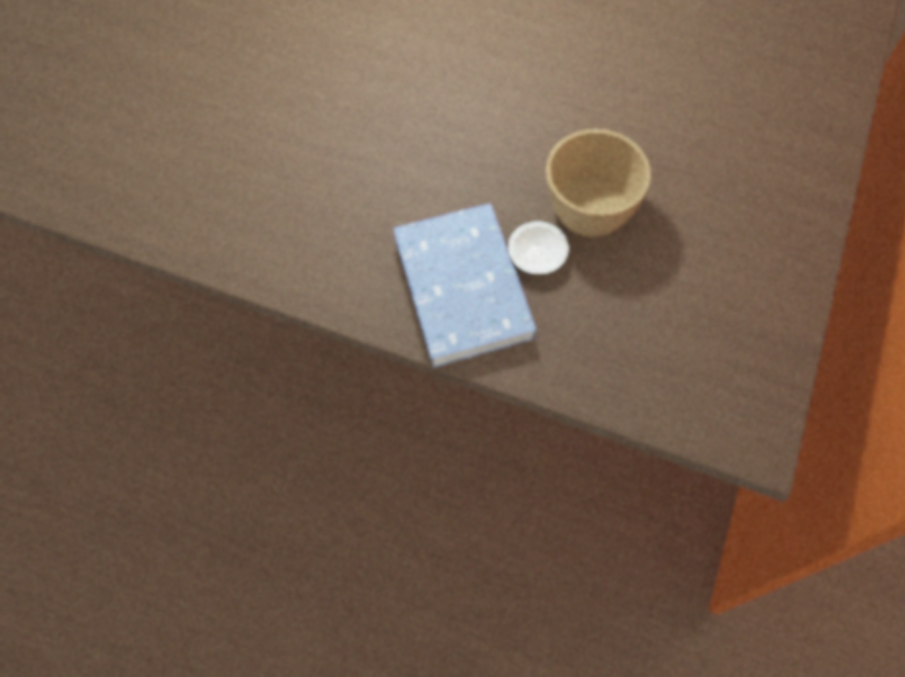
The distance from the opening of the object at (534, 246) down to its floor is 2.0 cm.
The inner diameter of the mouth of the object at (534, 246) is 7.1 cm.
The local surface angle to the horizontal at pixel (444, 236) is 0 deg.
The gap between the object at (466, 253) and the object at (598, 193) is 8.2 cm.
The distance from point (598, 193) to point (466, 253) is 22.6 cm.
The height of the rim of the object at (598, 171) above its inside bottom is 8.3 cm.
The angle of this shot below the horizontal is 66 deg.
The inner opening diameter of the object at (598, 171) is 13.3 cm.
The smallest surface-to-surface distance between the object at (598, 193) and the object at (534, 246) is 1.5 cm.
